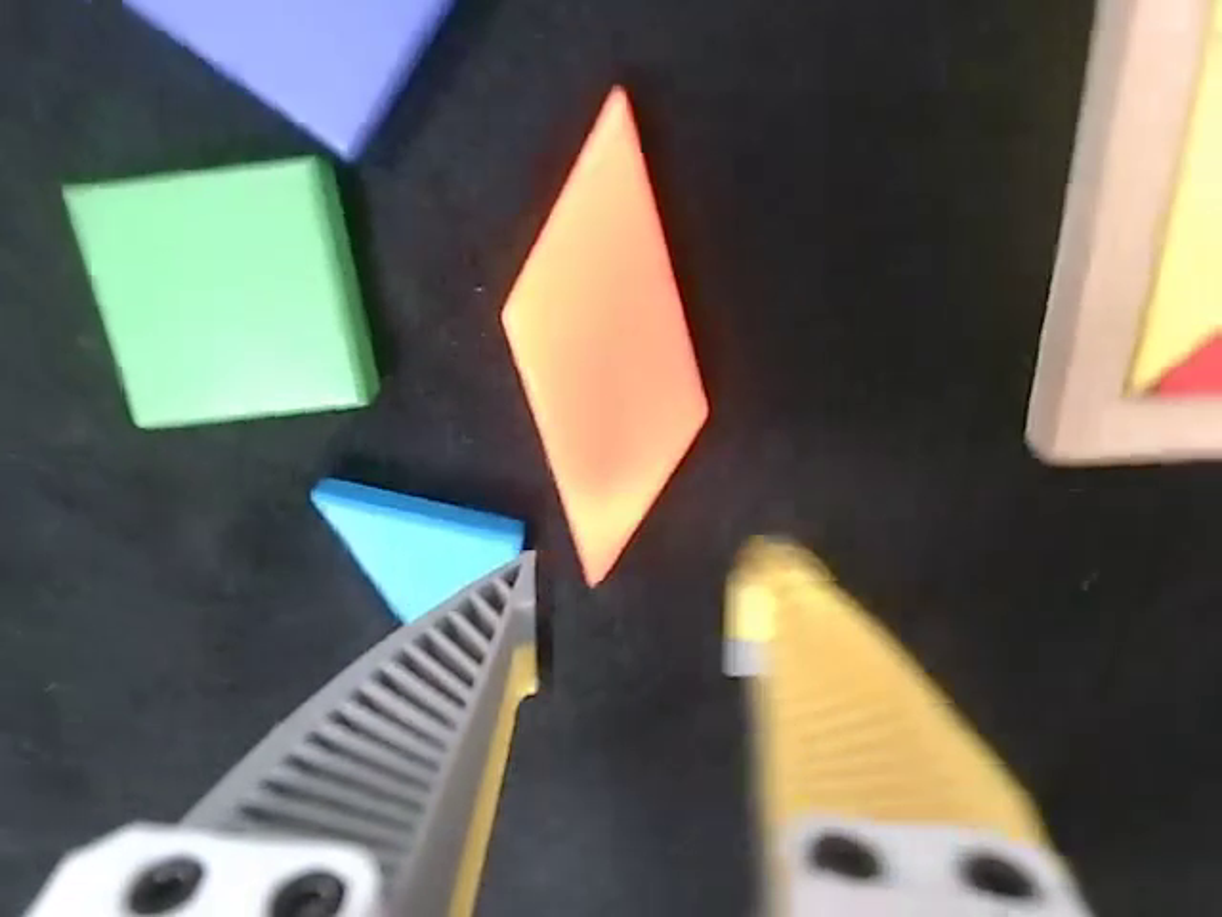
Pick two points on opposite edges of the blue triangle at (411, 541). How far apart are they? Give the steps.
Physical size ≈ 2.0 cm
Opposite edges: (396, 615), (421, 500)
Size in the image = √((421 - 396)² + (615 - 500)²) = 118 px
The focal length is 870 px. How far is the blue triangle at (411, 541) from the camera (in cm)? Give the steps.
Depth = focal length × physical size / size in the image = 870 × 2.0 / 118 = 14.7 cm
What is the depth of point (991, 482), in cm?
14.4
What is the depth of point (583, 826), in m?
0.175
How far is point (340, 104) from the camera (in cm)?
11.2
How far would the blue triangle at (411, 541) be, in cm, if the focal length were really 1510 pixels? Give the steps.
Depth = focal length × physical size / size in the image = 1510 × 2.0 / 118 = 25.6 cm
